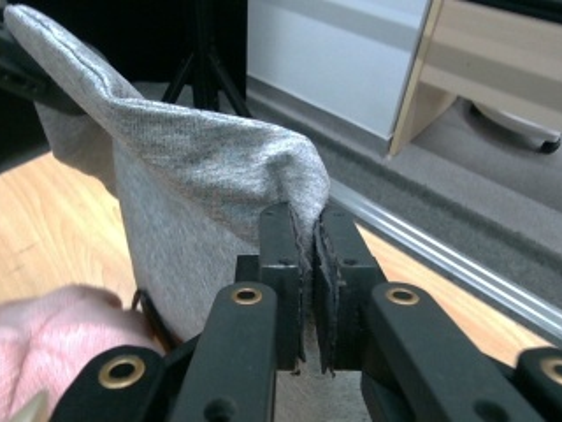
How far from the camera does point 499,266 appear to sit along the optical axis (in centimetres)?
115.0

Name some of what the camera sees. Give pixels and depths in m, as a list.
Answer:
- grey cloth [187, 166]: 0.103 m

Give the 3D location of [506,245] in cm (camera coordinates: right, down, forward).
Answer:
(70.5, 10.7, 121.0)

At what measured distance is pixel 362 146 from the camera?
1554 millimetres

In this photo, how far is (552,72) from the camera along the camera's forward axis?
1050 mm

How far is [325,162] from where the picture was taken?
1479 mm

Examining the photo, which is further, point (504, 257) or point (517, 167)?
point (517, 167)

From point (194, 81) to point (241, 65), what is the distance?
207 millimetres

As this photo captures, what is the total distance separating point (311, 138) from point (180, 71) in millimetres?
587

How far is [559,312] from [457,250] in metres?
0.294

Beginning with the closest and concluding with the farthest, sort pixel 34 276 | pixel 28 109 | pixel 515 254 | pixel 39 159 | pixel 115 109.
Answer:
pixel 115 109
pixel 34 276
pixel 39 159
pixel 515 254
pixel 28 109

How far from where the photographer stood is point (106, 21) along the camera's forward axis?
1.321 meters

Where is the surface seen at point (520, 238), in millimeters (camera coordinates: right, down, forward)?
(762, 87, 1233)

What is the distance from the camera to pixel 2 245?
1.320 feet

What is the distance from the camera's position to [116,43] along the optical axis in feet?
4.558

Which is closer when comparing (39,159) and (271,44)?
(39,159)

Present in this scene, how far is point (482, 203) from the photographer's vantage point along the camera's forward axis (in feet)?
4.398

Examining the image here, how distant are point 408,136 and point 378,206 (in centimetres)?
40.6
